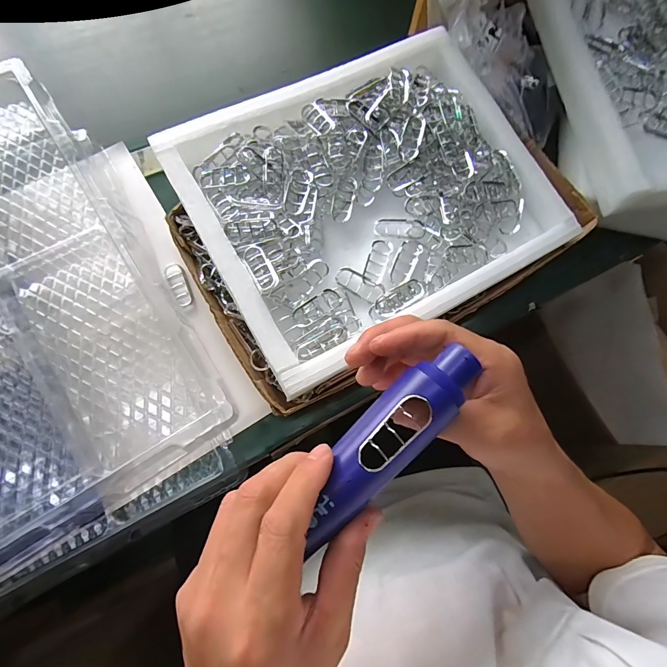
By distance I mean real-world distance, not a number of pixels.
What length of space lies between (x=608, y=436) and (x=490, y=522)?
1.509 feet

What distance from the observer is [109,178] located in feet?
1.378

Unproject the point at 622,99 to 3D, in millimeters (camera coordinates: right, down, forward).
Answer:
(326, -264, 420)

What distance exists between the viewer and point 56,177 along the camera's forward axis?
36.4cm

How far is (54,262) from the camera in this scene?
346mm

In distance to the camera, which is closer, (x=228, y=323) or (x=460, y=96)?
(x=228, y=323)

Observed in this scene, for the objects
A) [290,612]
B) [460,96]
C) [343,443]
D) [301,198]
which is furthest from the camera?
[460,96]

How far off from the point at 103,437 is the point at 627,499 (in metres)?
0.849

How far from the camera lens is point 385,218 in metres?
0.387

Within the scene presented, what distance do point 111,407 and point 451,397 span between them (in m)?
0.274

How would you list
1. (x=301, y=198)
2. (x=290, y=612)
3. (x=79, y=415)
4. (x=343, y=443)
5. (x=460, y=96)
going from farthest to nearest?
(x=460, y=96)
(x=301, y=198)
(x=79, y=415)
(x=343, y=443)
(x=290, y=612)

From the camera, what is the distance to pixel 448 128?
39.8cm

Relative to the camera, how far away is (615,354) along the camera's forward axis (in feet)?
2.541

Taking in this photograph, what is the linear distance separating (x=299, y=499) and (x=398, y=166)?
13.52 inches

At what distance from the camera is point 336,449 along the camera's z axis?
214 mm

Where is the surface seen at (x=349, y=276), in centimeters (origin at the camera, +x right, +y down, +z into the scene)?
(1.5, -5.7, 36.6)

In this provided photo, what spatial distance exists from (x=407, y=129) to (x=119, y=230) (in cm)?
30.2

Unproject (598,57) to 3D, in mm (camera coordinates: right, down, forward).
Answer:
(309, -323, 435)

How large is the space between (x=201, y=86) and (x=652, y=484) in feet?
3.333

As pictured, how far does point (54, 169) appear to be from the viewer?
1.203ft

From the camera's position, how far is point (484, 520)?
0.433 metres

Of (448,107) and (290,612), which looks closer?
(290,612)

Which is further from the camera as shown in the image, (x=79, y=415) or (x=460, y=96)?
(x=460, y=96)
